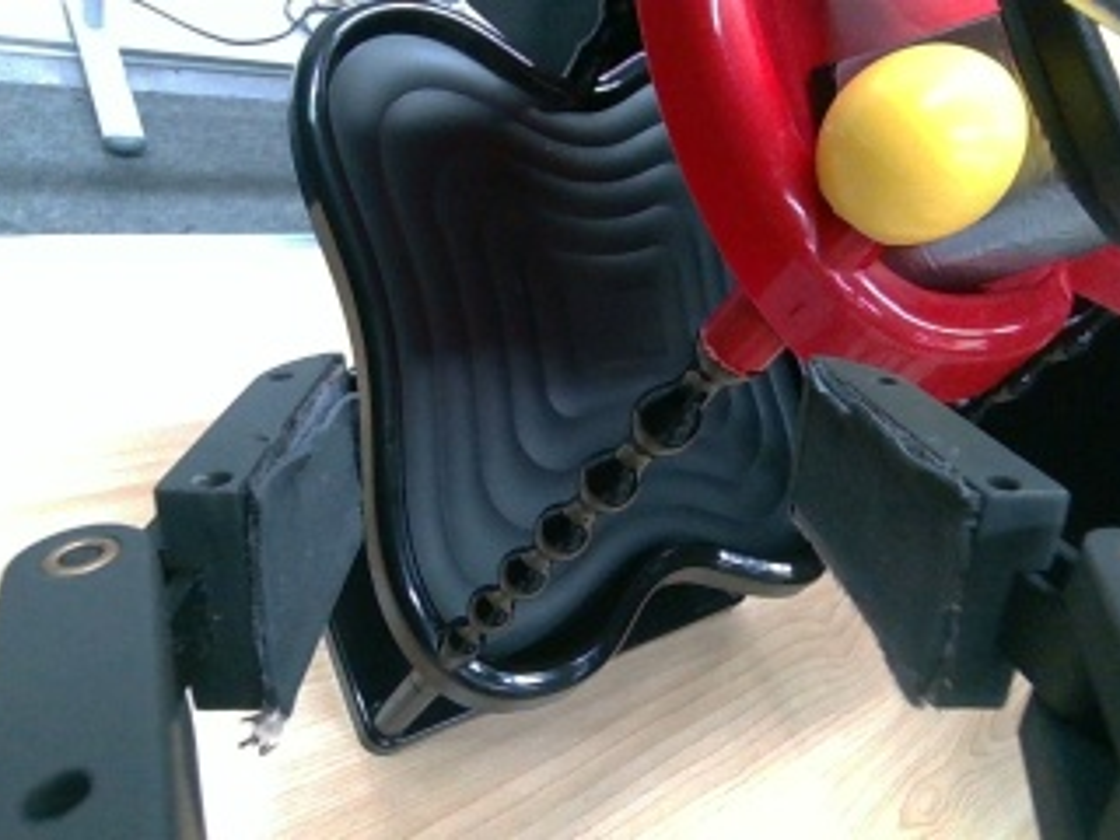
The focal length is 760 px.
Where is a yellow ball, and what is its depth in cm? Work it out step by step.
Position in the image: (922, 138)
Opposite edges: (880, 59), (963, 225)
Size in pixels = √((963 - 880)² + (225 - 59)²) = 186 px
Actual size ≈ 3.0 cm
Distance from the camera = focal length × actual size / size in pixels = 760 × 3.0 / 186 = 12.3 cm
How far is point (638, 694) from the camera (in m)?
0.435
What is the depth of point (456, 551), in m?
0.313
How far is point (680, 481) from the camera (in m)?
0.392
